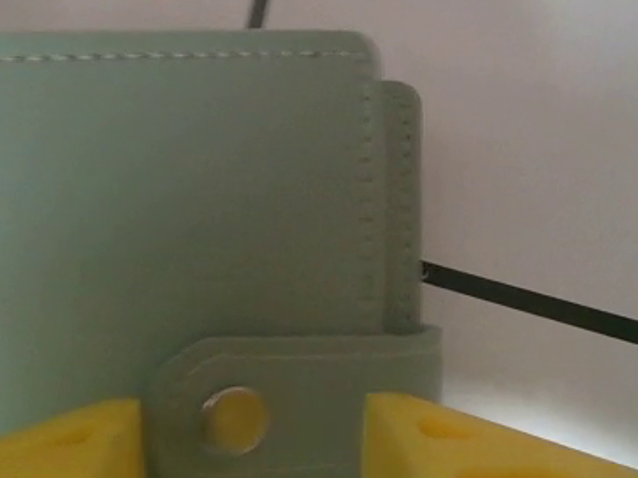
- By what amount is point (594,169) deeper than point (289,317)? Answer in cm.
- About 3.0 cm
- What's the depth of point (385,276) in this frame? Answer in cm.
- About 10.3 cm
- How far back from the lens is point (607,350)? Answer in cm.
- About 12.9 cm
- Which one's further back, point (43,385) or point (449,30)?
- Point (449,30)
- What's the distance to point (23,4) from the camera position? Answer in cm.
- About 16.2 cm
